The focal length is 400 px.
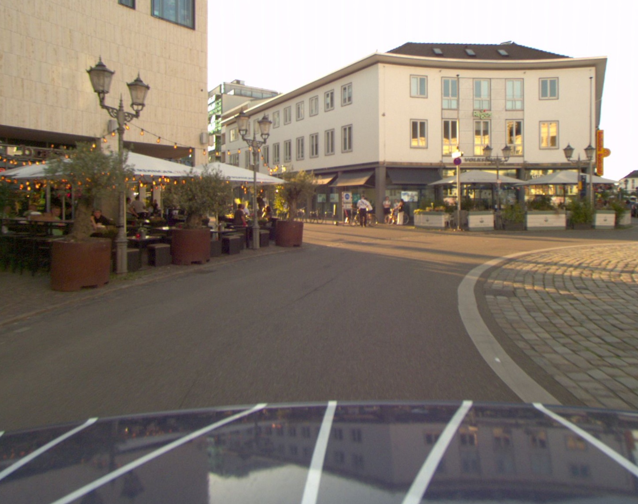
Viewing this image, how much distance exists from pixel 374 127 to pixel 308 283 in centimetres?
2052

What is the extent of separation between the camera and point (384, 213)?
26.9 meters

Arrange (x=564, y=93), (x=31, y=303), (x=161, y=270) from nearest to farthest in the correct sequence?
(x=31, y=303)
(x=161, y=270)
(x=564, y=93)

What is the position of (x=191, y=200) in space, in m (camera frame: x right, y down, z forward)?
(-3.16, -1.31, 10.02)

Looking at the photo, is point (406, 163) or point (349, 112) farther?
point (349, 112)

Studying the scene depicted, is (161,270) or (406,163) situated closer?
(161,270)

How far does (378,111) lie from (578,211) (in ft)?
43.9

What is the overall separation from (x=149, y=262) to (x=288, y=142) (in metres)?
28.1

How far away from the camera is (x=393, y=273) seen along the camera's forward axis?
30.7ft

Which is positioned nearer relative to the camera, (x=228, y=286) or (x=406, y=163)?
(x=228, y=286)

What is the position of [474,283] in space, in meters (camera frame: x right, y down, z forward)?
(3.14, 0.60, 8.04)

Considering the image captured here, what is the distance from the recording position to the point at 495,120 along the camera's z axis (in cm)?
2701

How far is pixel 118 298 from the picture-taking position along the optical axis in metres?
7.85

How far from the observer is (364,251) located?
13.4m

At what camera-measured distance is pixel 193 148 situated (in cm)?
1986

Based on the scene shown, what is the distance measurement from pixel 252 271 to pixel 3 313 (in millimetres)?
4921

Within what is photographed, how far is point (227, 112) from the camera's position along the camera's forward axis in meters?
56.4

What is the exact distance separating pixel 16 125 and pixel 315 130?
21796mm

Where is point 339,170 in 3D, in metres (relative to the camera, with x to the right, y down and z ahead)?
(1.67, -6.34, 30.20)

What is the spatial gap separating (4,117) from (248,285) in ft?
39.7

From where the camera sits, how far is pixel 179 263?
10.3 metres

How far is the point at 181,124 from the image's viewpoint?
63.2 ft

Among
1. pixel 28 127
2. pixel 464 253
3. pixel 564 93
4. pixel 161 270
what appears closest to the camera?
pixel 161 270
